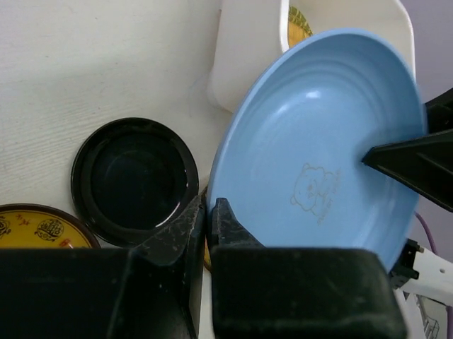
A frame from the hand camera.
> Which has more distance from the camera: the black plate near column 134, row 176 or the blue plate near column 338, row 97? Answer in a sentence.
I think the black plate.
> Does the black plate near column 134, row 176 fit in 6 cm of space side to side?
nope
